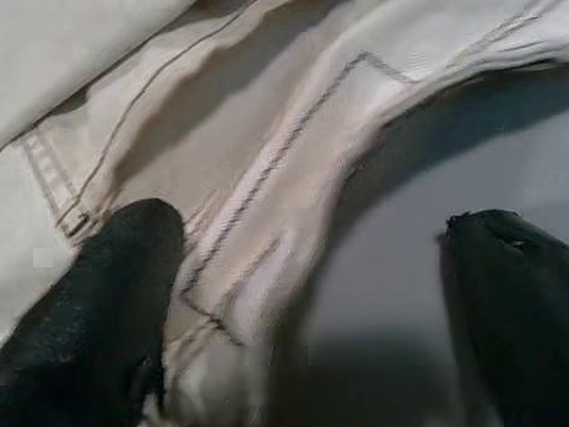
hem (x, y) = [255, 274]
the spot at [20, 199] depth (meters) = 0.144
